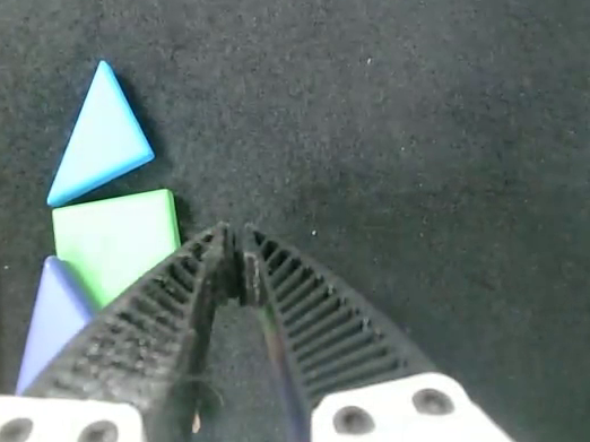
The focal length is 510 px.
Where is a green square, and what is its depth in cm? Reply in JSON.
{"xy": [110, 241], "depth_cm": 15.6}
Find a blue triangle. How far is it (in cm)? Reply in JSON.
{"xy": [107, 146], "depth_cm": 16.0}
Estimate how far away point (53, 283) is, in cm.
14.6
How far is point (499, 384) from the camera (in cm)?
15.5
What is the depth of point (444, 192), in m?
0.165
